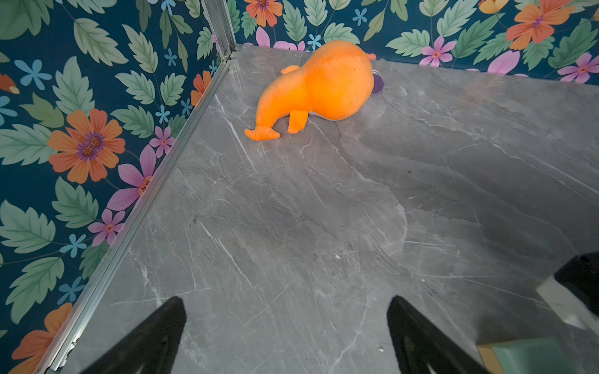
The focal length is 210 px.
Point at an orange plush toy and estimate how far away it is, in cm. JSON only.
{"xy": [325, 88], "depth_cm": 32.0}
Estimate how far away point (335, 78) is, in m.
0.312
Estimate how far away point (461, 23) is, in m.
0.373
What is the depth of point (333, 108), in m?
0.336
